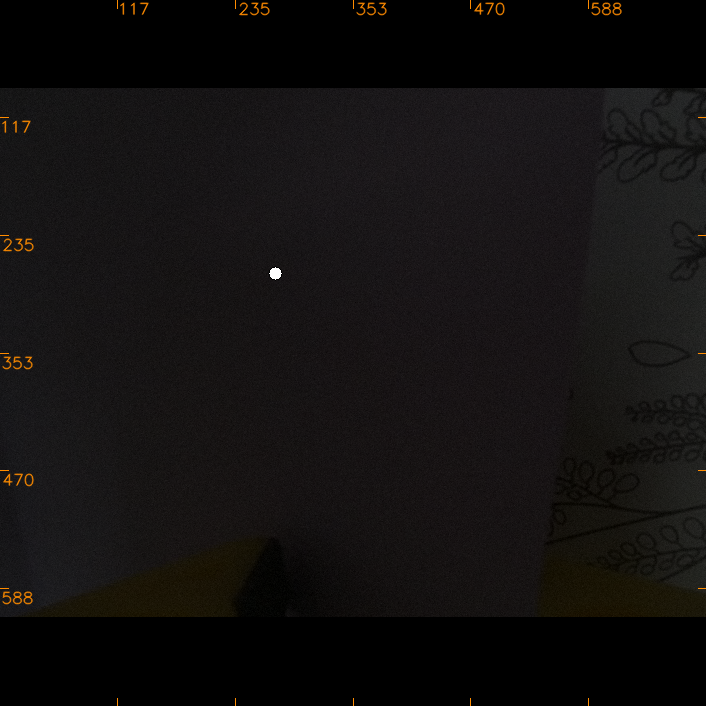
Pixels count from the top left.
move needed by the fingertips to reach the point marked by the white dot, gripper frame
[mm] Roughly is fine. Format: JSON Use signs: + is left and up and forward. {"left_mm": 15, "up_mm": 44, "forward_mm": 8}
